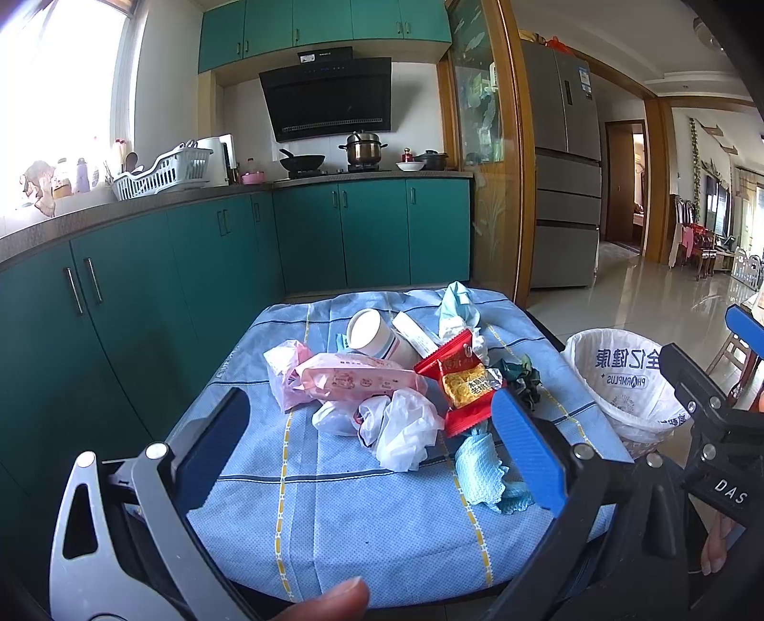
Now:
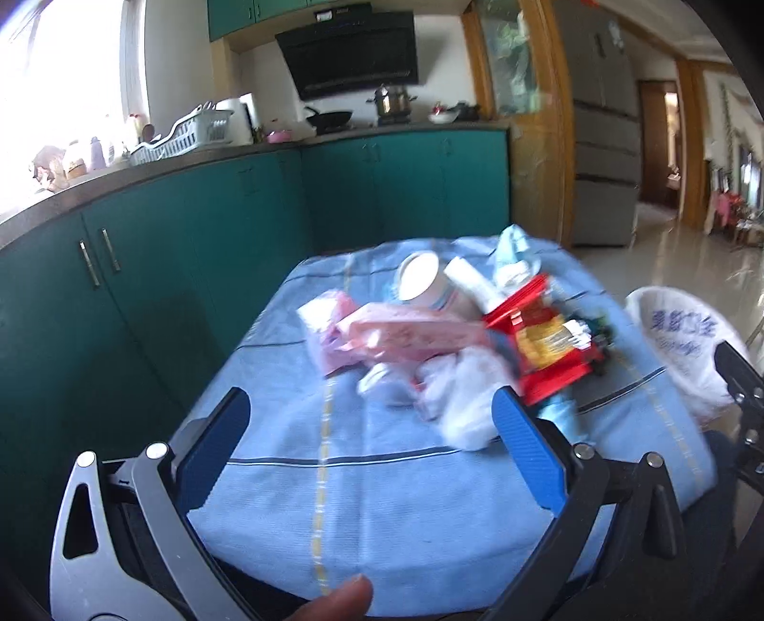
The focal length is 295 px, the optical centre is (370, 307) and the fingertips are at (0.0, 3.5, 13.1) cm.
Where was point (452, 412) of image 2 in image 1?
[384, 440]
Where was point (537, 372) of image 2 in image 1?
[457, 409]
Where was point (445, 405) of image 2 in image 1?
[379, 435]
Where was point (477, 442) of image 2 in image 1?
[406, 464]
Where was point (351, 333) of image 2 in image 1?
[304, 376]
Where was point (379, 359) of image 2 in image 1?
[327, 398]
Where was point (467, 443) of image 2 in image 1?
[397, 465]
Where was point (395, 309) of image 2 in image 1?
[342, 358]
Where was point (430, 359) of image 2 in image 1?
[369, 399]
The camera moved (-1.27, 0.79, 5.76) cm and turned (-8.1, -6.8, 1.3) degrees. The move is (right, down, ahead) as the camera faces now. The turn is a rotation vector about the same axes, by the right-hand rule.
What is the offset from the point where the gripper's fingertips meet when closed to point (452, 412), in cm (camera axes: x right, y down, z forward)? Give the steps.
Match in image 1: (384, 440)
Lens distortion: too large to triangulate
Estimated depth: about 18.1 cm
Right of the camera: about 5.4 cm
Down from the camera: about 7.0 cm
Offset = (right, down, depth) - fingertips = (5.4, 7.0, 18.1) - (0.0, 3.5, 13.1) = (5.4, 3.5, 5.0) cm
Between the fingers? no
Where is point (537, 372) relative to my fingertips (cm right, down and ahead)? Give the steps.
Match in image 1: (457, 409)
Lens distortion: too large to triangulate
Estimated depth: about 18.4 cm
Right of the camera: about 12.0 cm
Down from the camera: about 4.7 cm
Offset = (right, down, depth) - fingertips = (12.0, 4.7, 18.4) - (0.0, 3.5, 13.1) = (12.0, 1.2, 5.3) cm
Between the fingers? no
